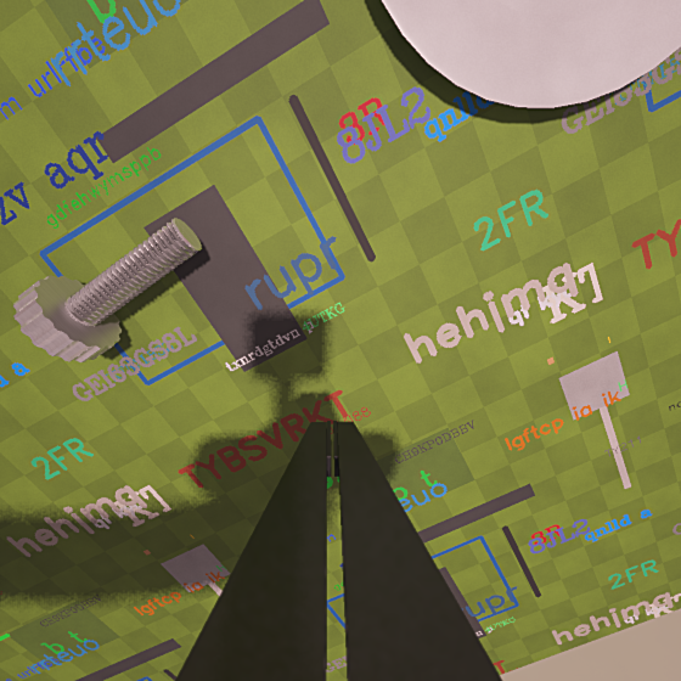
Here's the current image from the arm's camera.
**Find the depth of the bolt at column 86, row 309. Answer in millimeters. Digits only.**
187

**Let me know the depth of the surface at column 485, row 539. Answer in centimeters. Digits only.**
29.7

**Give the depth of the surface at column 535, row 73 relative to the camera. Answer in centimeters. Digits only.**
17.8

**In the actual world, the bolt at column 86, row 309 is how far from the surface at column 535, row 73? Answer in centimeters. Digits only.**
26.2

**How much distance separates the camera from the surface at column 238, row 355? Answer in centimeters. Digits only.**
23.4

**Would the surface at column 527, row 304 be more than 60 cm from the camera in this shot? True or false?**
False.

